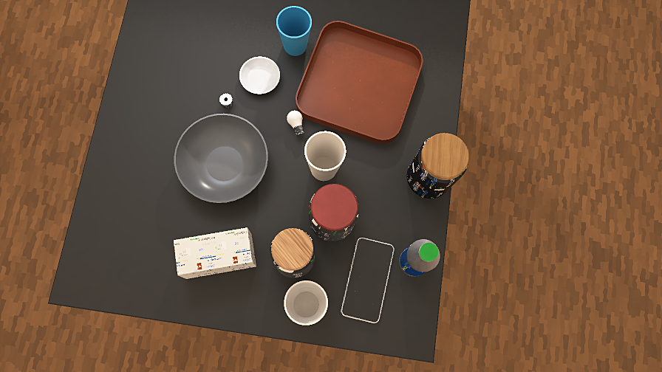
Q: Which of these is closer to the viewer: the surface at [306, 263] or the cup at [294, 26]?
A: The surface at [306, 263].
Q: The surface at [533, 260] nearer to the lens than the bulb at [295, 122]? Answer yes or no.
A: No.
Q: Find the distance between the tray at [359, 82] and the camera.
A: Approximately 116.6 cm.
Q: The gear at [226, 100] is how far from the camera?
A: Approximately 114.9 cm.
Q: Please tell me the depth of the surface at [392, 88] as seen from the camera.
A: Approximately 116.5 cm.
